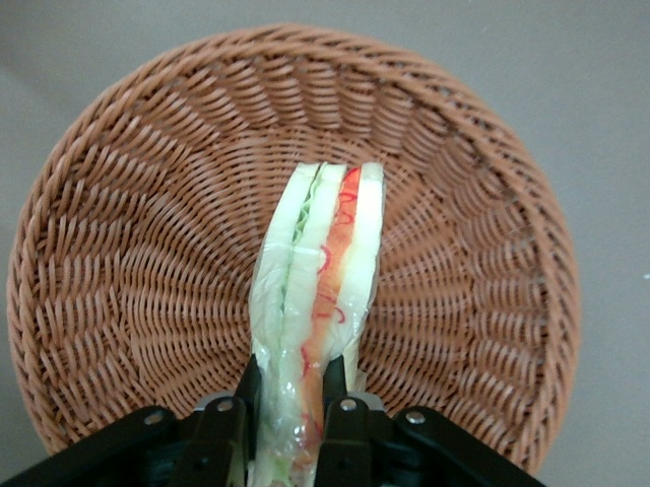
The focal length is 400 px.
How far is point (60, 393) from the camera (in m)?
0.221
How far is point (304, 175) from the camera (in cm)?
18.2
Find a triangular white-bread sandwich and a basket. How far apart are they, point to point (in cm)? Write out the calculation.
Triangular white-bread sandwich: pixel (312, 288), depth ≈ 15.6 cm
Basket: pixel (147, 212), depth ≈ 24.2 cm
Offset in the image plane ≈ 11.2 cm
Depth offset = 24.2 - 15.6 = 8.6 cm
Distance = sqrt(offset in the image plane^2 + depth offset^2) = sqrt(11.2^2 + 8.6^2) = 14.1 cm
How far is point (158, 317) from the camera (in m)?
0.244
